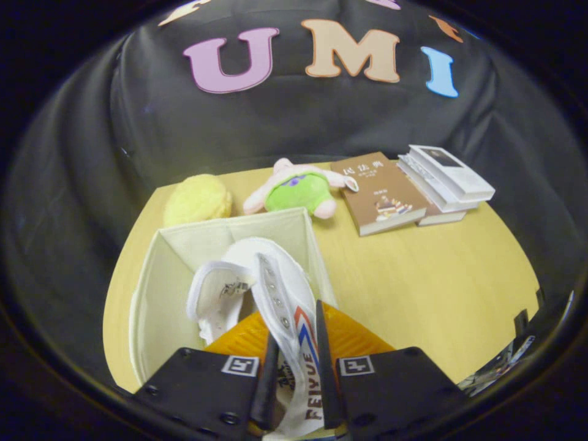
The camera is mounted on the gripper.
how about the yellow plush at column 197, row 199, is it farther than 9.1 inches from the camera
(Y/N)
Y
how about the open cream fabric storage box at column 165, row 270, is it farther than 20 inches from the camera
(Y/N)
N
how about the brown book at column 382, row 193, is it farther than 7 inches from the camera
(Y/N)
Y
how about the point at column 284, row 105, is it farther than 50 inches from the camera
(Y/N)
N
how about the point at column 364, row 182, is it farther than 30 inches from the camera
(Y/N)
N
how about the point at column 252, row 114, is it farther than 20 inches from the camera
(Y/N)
Y
